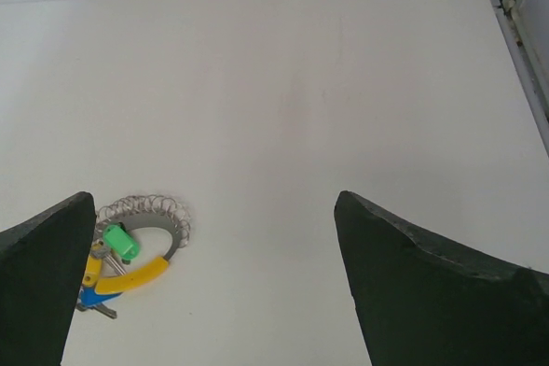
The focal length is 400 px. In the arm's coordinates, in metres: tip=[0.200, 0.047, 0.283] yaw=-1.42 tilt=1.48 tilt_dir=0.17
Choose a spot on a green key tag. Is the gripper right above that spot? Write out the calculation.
Green key tag: pixel (120, 241)
Spot straight below the gripper: (266, 333)
Error right in the picture ≈ -0.158 m
Error up in the picture ≈ 0.101 m
Picture right, in the arm's axes = (cos(yaw), sin(yaw)) = (cos(-1.42), sin(-1.42)) = (0.150, -0.989)
Picture up, in the arm's axes = (-sin(yaw), cos(yaw)) = (0.989, 0.150)
Move = error right × picture right + error up × picture up = -0.158 × (0.150, -0.989) + 0.101 × (0.989, 0.150) = (0.076, 0.171) m
Goal = tip + move = (0.200, 0.047) + (0.076, 0.171) = (0.276, 0.218) m
Distance to move = √(0.076² + 0.171²) = 0.187 m
Lined up (within 0.02 m)? 0.187 ≥ 0.02, so no
